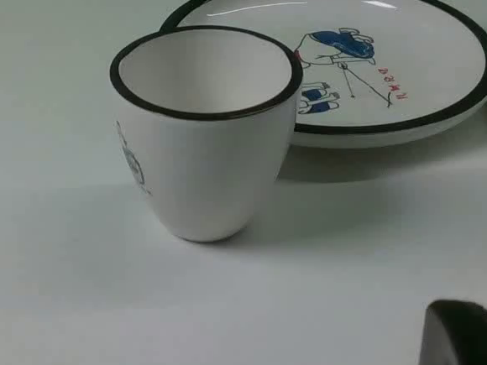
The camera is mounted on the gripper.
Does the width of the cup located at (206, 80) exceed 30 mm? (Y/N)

Y

